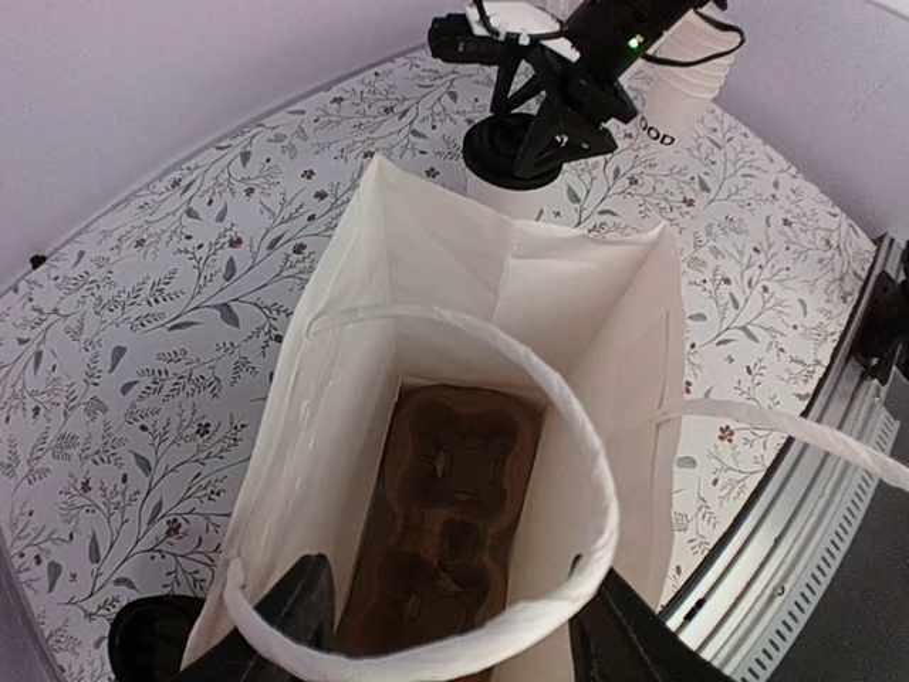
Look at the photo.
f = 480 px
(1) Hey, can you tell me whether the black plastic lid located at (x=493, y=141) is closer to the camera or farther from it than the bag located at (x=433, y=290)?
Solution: farther
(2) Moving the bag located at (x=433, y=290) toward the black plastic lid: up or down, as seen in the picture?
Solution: up
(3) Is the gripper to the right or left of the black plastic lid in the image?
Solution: left
